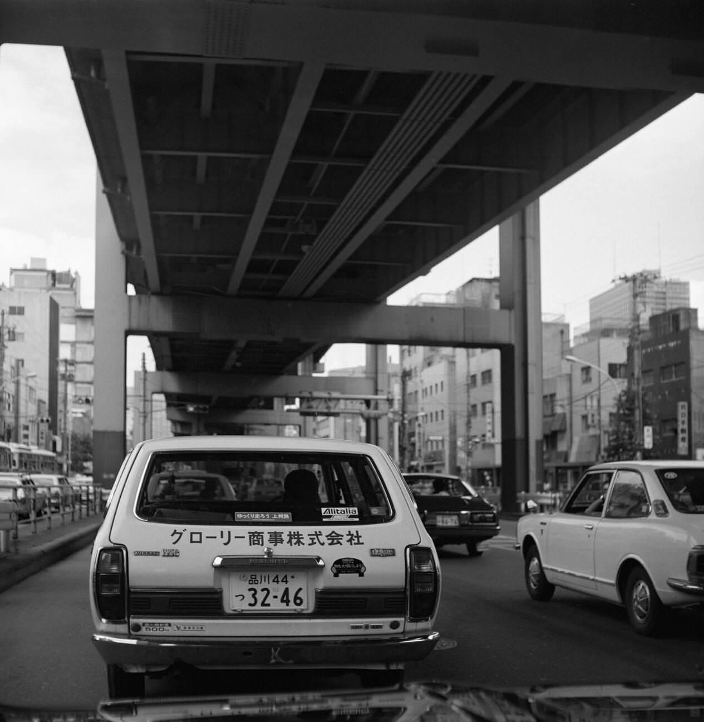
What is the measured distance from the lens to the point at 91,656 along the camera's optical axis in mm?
7621

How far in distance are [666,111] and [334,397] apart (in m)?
45.2

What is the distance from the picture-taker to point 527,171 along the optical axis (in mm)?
21422

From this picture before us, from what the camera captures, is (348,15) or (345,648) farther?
(348,15)

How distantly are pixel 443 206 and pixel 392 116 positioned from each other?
7520 millimetres

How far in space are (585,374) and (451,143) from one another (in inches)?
2177

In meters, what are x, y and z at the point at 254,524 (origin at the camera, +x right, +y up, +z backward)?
(-0.51, -0.86, -5.38)

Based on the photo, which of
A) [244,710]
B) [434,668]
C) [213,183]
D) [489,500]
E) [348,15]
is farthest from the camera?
[489,500]

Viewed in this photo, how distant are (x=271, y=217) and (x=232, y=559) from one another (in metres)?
22.4

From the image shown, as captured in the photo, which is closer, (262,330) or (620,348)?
(262,330)

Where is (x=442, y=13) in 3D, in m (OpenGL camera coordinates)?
(1.10, 4.22, -12.47)

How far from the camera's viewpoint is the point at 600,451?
61.6 meters

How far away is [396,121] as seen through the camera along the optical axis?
64.1 feet

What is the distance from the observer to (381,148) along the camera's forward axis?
1972 cm

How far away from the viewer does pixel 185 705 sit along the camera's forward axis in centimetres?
383

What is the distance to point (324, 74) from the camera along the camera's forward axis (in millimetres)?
17750

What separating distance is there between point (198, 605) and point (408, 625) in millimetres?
1085

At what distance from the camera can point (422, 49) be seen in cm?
1312

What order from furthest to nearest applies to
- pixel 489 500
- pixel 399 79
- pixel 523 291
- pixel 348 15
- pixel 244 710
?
pixel 489 500 > pixel 523 291 > pixel 399 79 > pixel 348 15 > pixel 244 710

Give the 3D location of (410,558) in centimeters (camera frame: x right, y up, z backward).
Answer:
(31, -104, -541)

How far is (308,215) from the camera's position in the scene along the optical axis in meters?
26.8

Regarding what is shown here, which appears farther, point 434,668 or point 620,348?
point 620,348

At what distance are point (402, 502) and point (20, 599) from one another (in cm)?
698
